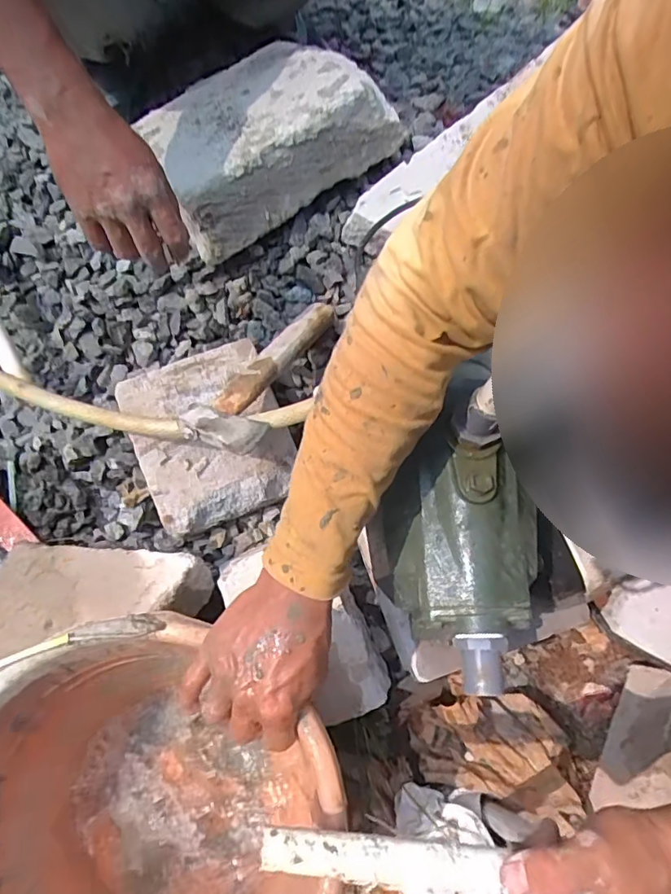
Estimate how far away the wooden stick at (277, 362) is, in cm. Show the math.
Edges: (219, 412), (330, 305)
Real size ≈ 18.1 cm
Size in the image = sqrt((330 - 219)^2 + (412 - 305)^2) = 154 px
Focal length ≈ 520 px
Distance from the camera = focal length * real size / size in the image = 520 * 18.1 / 154 = 61.1 cm
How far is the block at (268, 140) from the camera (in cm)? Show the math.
Edges: (180, 210), (377, 85)
Real size ≈ 30.5 cm
Size in the image = sqrt((377 - 180)^2 + (210 - 85)^2) = 233 px
Distance from the camera = focal length * real size / size in the image = 520 * 30.5 / 233 = 68.1 cm
